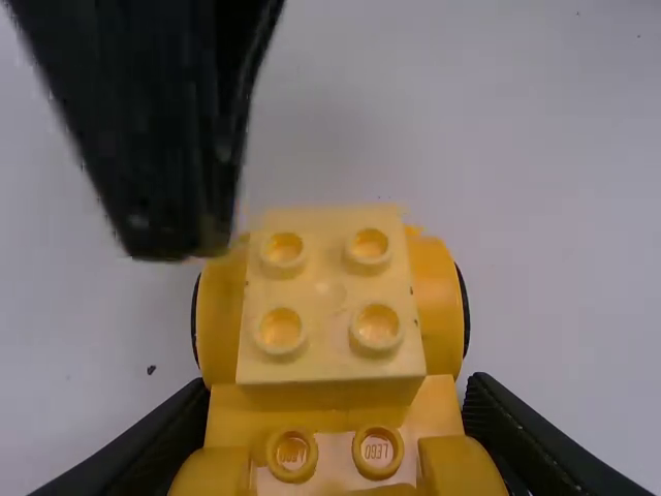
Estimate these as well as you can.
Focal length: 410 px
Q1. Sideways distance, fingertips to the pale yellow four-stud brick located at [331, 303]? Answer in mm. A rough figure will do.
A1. left: 2

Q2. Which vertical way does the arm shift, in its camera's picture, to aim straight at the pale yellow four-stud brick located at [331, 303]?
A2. up

